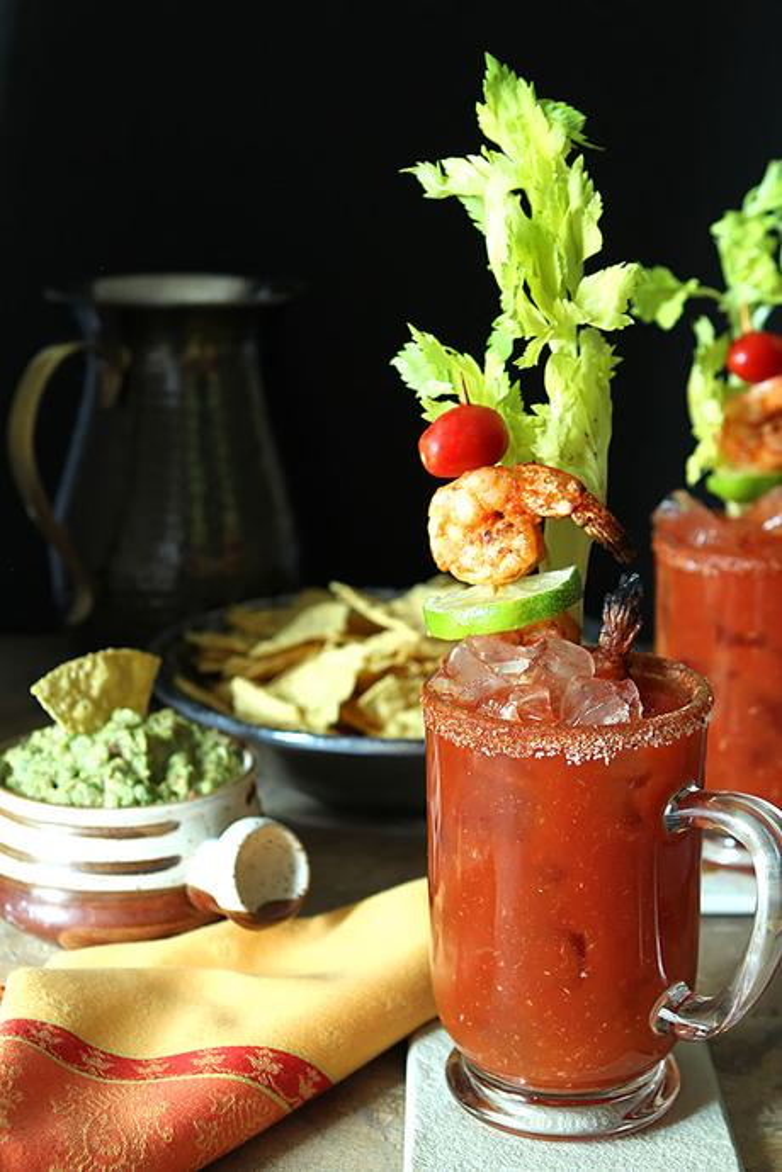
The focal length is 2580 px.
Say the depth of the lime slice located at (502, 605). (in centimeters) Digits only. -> 75.7
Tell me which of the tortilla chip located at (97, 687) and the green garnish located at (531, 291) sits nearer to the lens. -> green garnish
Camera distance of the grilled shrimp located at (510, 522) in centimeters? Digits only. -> 75.1
